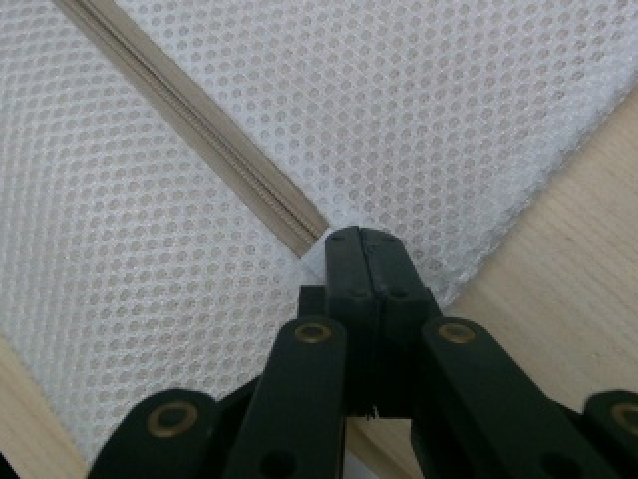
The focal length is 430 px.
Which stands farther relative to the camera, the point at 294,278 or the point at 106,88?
the point at 106,88

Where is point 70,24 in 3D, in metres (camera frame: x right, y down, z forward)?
(-0.075, -0.065, 0.130)

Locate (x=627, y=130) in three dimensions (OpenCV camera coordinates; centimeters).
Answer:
(7.7, -2.7, 10.7)

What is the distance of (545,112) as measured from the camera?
0.11m

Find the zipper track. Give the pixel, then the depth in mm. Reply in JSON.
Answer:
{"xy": [200, 128], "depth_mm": 121}

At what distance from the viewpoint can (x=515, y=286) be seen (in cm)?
10.7

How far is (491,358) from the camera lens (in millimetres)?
61

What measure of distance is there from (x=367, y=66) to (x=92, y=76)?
81mm

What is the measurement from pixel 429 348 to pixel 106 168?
10.4 centimetres

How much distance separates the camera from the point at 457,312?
4.04 inches

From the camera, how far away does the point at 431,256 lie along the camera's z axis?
0.324 ft

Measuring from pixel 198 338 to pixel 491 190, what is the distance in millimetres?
85

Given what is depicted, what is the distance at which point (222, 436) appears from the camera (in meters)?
0.06

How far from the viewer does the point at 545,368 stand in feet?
0.34

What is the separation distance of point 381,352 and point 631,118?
91mm

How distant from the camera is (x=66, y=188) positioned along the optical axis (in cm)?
12.5
